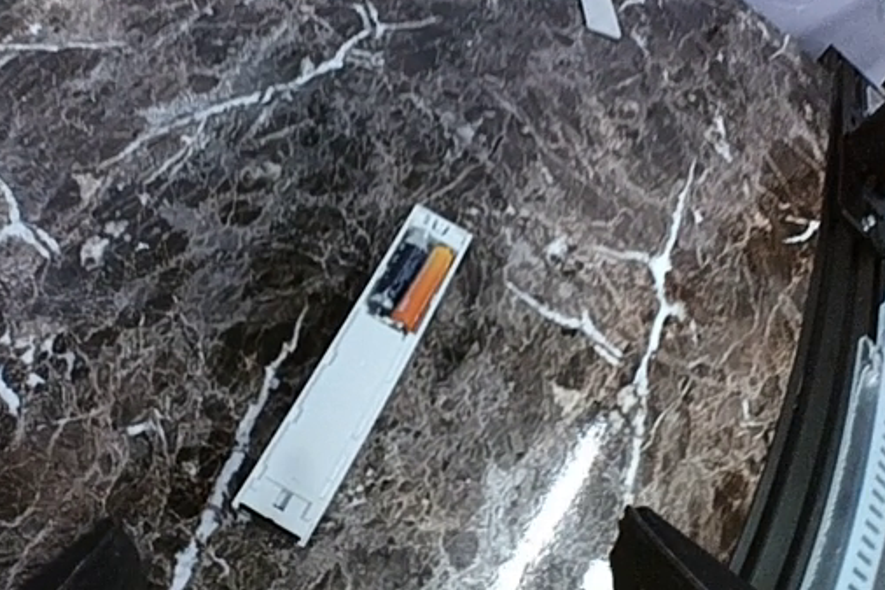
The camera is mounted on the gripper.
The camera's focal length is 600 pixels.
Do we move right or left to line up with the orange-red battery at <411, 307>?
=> right
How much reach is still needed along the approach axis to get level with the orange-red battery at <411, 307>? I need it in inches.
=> 5.7 inches
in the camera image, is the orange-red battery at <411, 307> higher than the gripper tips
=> yes
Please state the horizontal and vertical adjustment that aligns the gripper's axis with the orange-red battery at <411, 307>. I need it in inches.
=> 0.6 inches to the right, 1.5 inches down
